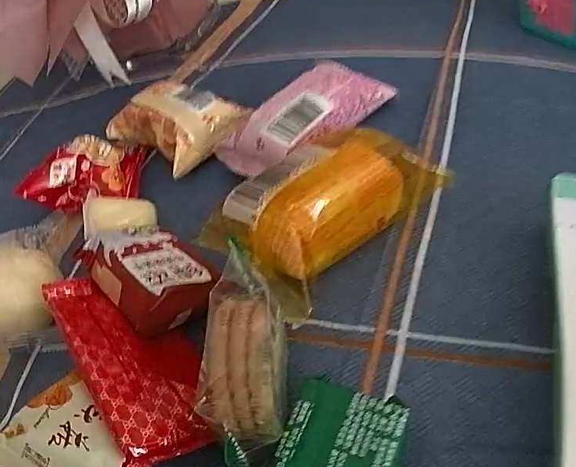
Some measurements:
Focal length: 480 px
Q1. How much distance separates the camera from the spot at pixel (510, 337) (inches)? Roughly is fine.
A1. ~7 in

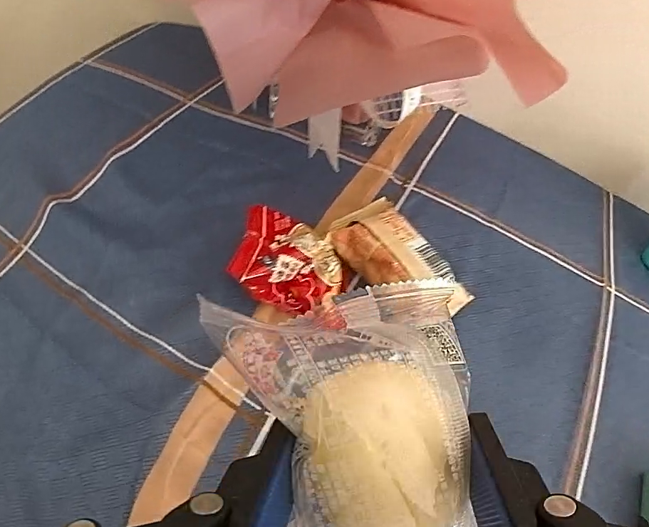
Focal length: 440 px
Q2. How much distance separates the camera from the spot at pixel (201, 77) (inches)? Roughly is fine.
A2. ~17 in

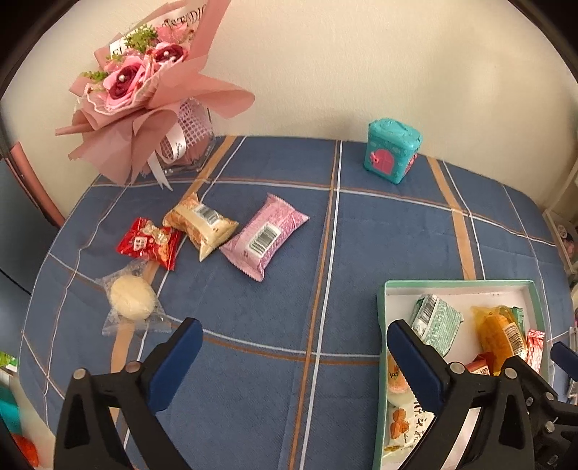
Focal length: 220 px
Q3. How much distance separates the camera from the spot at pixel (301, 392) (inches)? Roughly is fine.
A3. ~7 in

